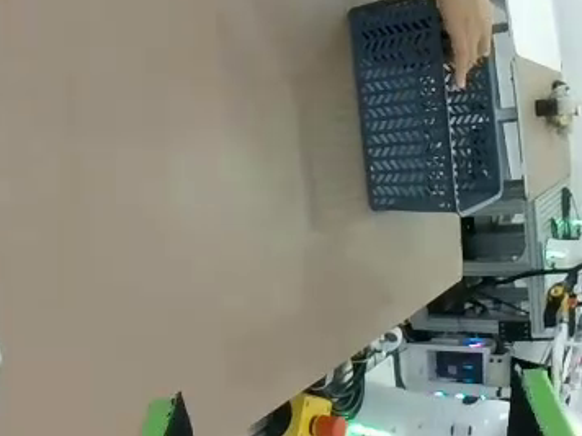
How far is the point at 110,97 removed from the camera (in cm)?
44.3

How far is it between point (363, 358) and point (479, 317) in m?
1.94

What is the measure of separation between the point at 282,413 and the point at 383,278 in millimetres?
245

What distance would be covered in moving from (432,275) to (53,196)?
2.317ft

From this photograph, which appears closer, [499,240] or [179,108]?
[179,108]

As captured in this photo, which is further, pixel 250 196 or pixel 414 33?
pixel 414 33

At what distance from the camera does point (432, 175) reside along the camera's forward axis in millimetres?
735

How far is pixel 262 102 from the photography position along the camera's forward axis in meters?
0.60

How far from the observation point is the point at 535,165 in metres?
2.61

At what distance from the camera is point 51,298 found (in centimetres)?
39.5

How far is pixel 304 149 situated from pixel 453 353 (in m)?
2.46

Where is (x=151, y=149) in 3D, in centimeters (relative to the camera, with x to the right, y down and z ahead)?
(-11.6, -5.7, 47.9)

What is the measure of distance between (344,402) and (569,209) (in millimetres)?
2726

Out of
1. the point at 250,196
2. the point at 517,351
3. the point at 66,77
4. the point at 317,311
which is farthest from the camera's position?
the point at 517,351

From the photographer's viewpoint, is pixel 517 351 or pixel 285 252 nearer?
pixel 285 252

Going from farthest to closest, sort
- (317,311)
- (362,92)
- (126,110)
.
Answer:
(362,92)
(317,311)
(126,110)

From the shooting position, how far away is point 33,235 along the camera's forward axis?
0.39m

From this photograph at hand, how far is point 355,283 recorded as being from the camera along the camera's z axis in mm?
751

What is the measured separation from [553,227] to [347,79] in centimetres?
232.6

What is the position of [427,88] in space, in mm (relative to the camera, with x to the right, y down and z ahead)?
(171, -164, 720)

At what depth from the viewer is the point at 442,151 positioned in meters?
0.72

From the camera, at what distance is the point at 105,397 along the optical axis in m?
0.43

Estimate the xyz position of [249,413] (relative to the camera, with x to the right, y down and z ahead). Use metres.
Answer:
(-0.043, 0.195, 0.567)
